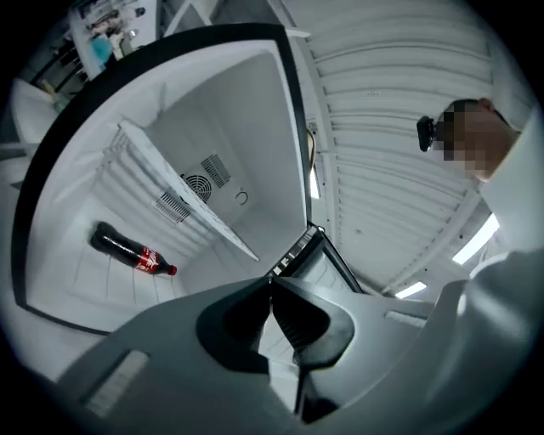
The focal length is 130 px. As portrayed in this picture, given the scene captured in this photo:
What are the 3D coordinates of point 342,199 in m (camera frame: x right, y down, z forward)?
(1.455, -0.332, 2.381)

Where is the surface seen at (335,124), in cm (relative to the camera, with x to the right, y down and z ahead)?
(90.2, -128.1, 146.3)

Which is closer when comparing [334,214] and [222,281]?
[222,281]

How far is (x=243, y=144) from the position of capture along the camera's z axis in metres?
0.24

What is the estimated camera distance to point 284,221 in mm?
400

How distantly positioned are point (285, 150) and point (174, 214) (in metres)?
0.30

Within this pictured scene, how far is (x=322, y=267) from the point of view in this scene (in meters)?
0.35

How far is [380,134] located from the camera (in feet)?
3.63

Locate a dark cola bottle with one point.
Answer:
[134,252]

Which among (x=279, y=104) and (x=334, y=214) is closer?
(x=279, y=104)

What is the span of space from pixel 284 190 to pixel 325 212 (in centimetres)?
316.6

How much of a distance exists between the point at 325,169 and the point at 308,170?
2076 mm

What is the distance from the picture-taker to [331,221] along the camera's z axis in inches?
118.75

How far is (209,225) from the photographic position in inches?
14.70

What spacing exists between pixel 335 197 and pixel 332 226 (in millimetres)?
952

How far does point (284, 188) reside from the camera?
268mm

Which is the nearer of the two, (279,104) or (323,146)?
(279,104)

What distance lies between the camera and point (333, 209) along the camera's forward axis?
2557mm

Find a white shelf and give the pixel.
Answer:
[183, 190]
